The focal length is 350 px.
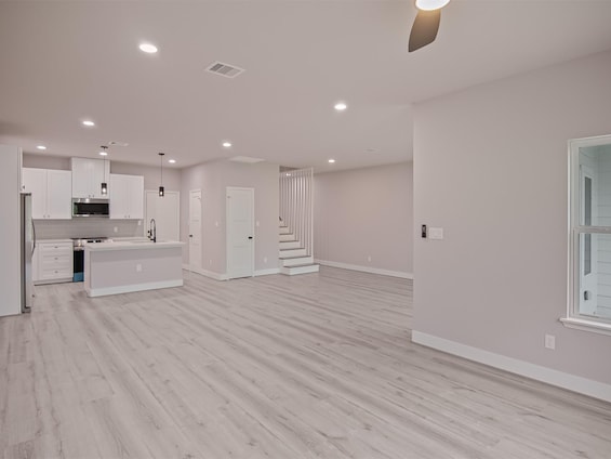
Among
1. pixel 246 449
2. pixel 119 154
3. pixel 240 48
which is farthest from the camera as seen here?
pixel 119 154

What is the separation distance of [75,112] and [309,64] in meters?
3.21

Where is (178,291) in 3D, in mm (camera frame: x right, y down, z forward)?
(-2404, 1176, 6456)

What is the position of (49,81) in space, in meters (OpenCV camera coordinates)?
(-2.53, -1.46, 3.32)

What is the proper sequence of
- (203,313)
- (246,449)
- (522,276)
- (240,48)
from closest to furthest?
(246,449) < (240,48) < (522,276) < (203,313)

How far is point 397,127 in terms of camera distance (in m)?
5.06

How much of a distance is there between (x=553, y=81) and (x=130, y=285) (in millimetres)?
6741

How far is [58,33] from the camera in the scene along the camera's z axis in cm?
245

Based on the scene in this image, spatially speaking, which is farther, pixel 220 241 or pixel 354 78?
pixel 220 241

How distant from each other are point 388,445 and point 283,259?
22.6 ft

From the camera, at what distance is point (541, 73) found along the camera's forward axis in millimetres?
3062

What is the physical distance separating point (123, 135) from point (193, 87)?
272 centimetres

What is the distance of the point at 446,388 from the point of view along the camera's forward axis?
9.52 ft

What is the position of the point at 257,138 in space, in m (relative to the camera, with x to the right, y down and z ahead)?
(-0.81, -1.53, 5.76)

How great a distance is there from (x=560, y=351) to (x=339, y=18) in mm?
3145

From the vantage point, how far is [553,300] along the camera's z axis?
3.00m

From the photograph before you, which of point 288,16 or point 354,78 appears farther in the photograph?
point 354,78

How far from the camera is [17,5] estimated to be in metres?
2.16

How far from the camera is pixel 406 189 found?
8329 millimetres

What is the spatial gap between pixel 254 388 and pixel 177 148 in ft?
16.8

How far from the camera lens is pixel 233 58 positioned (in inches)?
113

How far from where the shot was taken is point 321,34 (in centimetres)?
250

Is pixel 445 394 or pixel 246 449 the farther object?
pixel 445 394
